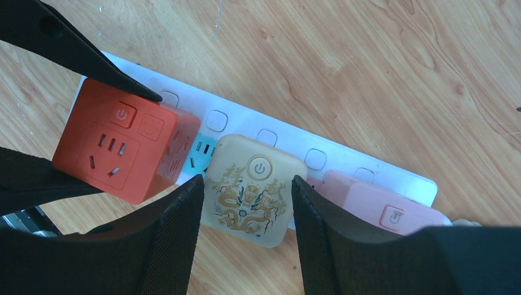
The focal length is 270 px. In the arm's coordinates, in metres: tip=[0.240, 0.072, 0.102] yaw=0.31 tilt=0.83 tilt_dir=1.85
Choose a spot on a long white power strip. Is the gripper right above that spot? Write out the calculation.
Long white power strip: at (344, 162)
Spot straight below the gripper: (247, 180)
Offset right in the picture ≈ 0.075 m
Offset up in the picture ≈ 0.004 m
Picture right, in the arm's axes = (cos(yaw), sin(yaw)) = (cos(0.31), sin(0.31)) = (0.952, 0.305)
Picture up, in the arm's axes = (-sin(yaw), cos(yaw)) = (-0.305, 0.952)
Move = offset right × picture right + offset up × picture up = 0.075 × (0.952, 0.305) + 0.004 × (-0.305, 0.952) = (0.070, 0.027) m
New position = tip + move = (0.240, 0.072) + (0.070, 0.027) = (0.310, 0.099) m
Length of the move = √(0.070² + 0.027²) = 0.075 m
Lined up (within 0.02 m)? 0.075 ≥ 0.02, so no
